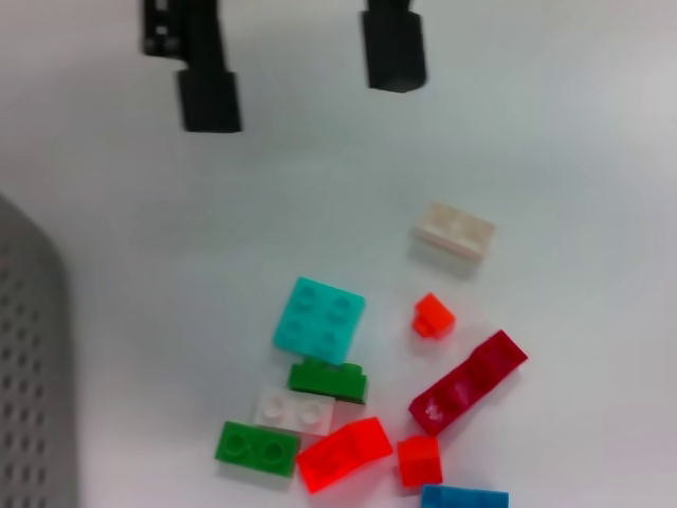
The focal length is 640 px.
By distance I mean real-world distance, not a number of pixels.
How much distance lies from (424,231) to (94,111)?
17.9cm

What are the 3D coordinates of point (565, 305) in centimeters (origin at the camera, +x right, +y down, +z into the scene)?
(9.6, 1.9, 26.7)

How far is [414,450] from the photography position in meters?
0.243

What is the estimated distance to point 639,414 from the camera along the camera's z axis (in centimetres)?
24.9

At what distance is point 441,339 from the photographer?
26.8 cm

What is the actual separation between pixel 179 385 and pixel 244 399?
0.029 meters

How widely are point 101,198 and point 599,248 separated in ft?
0.745

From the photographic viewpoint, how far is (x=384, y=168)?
0.980ft

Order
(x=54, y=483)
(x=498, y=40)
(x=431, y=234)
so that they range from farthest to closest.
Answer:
1. (x=498, y=40)
2. (x=431, y=234)
3. (x=54, y=483)

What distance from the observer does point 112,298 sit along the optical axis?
11.45 inches

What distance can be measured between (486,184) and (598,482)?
12.9 cm

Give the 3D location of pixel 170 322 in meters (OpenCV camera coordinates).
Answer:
(-0.071, 0.028, 0.284)

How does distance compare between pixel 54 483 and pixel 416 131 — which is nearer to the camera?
pixel 54 483

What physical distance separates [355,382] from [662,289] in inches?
5.14

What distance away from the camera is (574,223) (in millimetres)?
279

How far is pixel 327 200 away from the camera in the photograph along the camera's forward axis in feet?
0.972

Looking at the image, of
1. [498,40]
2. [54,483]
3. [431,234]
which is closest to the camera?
[54,483]

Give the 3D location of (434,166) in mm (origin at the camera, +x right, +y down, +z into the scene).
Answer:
(47, -42, 296)

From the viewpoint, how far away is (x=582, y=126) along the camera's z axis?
29.5 centimetres

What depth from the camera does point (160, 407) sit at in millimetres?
271

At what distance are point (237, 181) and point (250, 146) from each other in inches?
0.76

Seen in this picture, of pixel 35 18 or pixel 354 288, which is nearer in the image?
pixel 354 288

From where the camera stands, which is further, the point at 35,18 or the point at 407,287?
the point at 35,18
